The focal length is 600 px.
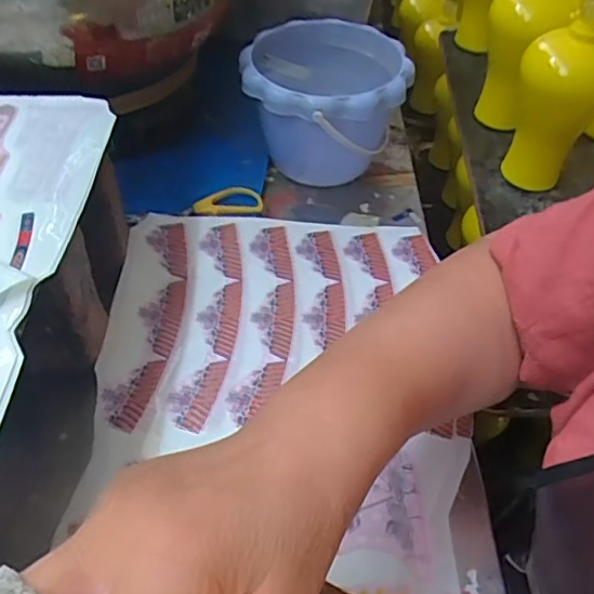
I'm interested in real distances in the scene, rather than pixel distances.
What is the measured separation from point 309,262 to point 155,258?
0.135 m

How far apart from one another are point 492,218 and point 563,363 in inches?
16.06

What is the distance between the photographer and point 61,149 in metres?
0.419

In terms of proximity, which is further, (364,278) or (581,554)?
(364,278)

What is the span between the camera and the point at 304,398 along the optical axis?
0.839ft

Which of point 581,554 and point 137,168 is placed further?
point 137,168

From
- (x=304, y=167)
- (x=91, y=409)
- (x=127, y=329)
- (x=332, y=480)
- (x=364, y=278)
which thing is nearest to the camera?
(x=332, y=480)

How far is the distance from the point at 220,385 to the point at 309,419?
214mm

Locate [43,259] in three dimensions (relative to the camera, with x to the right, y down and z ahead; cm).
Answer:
(-14.3, -2.1, 34.4)

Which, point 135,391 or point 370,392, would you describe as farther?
point 135,391

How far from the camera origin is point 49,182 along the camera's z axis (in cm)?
39.2

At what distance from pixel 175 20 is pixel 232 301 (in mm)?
229

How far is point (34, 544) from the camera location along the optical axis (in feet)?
1.222

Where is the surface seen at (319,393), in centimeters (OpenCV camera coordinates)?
(1.0, 4.1, 25.8)

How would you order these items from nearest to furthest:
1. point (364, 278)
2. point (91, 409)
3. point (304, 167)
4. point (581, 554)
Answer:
point (581, 554)
point (91, 409)
point (364, 278)
point (304, 167)

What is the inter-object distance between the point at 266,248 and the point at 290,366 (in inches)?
5.00

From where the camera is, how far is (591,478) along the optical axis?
0.844 ft

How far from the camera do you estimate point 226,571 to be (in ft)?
0.603

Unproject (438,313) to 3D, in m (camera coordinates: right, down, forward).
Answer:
(0.073, 0.008, 0.311)

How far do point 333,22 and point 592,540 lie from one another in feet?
1.684

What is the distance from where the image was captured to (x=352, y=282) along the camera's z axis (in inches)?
20.64

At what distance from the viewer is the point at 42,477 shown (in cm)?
40.1

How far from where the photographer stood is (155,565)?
6.92 inches
